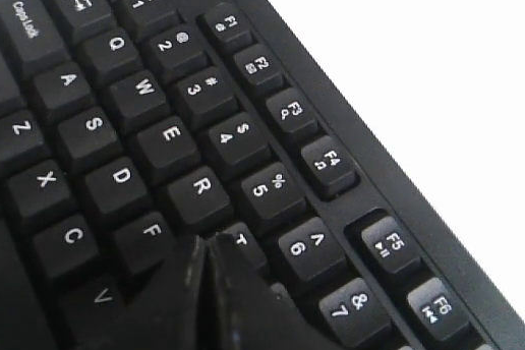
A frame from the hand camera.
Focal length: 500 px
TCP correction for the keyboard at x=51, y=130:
Left by 0.045 meters; up by 0.028 meters
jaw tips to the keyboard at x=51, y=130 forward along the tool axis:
0.044 meters
